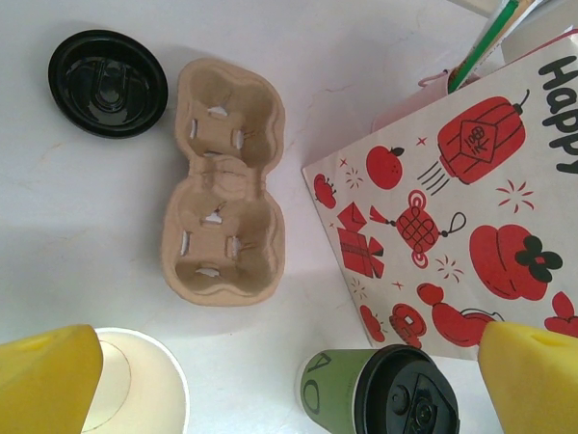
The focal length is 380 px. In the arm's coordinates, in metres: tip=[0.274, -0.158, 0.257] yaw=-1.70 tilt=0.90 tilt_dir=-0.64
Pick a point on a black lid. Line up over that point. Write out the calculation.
Black lid: pixel (107, 82)
Going straight down, the gripper lands at: (125, 330)
Gap right in the image ≈ -0.039 m
Gap up in the image ≈ 0.201 m
Image right, in the arm's axes = (cos(yaw), sin(yaw)) = (cos(-1.70), sin(-1.70)) = (-0.129, -0.992)
Image up, in the arm's axes = (-sin(yaw), cos(yaw)) = (0.992, -0.129)
Move = gap right × image right + gap up × image up = -0.039 × (-0.129, -0.992) + 0.201 × (0.992, -0.129) = (0.204, 0.013) m
New position = tip + move = (0.274, -0.158) + (0.204, 0.013) = (0.478, -0.145) m
Distance to move = √(0.204² + 0.013²) = 0.204 m
Lined up before moving (within 0.02 m)? 0.204 ≥ 0.02, so no
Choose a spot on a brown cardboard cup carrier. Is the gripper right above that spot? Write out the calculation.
Brown cardboard cup carrier: pixel (223, 235)
Going straight down, the gripper lands at: (125, 330)
Gap right in the image ≈ 0.075 m
Gap up in the image ≈ 0.081 m
Image right, in the arm's axes = (cos(yaw), sin(yaw)) = (cos(-1.70), sin(-1.70)) = (-0.129, -0.992)
Image up, in the arm's axes = (-sin(yaw), cos(yaw)) = (0.992, -0.129)
Move = gap right × image right + gap up × image up = 0.075 × (-0.129, -0.992) + 0.081 × (0.992, -0.129) = (0.071, -0.085) m
New position = tip + move = (0.274, -0.158) + (0.071, -0.085) = (0.345, -0.243) m
Distance to move = √(0.071² + (-0.085)²) = 0.111 m
Lined up (within 0.02 m)? 0.111 ≥ 0.02, so no
